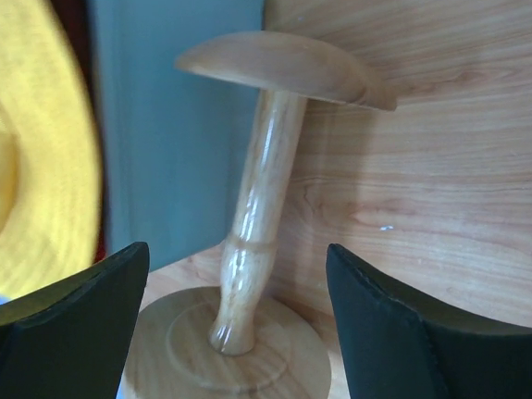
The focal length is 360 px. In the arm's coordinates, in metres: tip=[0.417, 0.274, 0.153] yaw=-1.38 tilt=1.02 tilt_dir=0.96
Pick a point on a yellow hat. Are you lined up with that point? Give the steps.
Yellow hat: at (29, 159)
Spot straight below the gripper: (394, 207)
Offset right in the picture ≈ -0.088 m
Offset up in the picture ≈ 0.035 m
Picture right, in the arm's axes = (cos(yaw), sin(yaw)) = (cos(-1.38), sin(-1.38)) = (0.190, -0.982)
Picture up, in the arm's axes = (-sin(yaw), cos(yaw)) = (0.982, 0.190)
Move = offset right · picture right + offset up · picture up = -0.088 · (0.190, -0.982) + 0.035 · (0.982, 0.190) = (0.018, 0.093) m
Target = tip + move = (0.417, 0.274) + (0.018, 0.093) = (0.435, 0.367) m
Length of the move = √(0.018² + 0.093²) = 0.095 m
Lined up (within 0.02 m)? 0.095 ≥ 0.02, so no
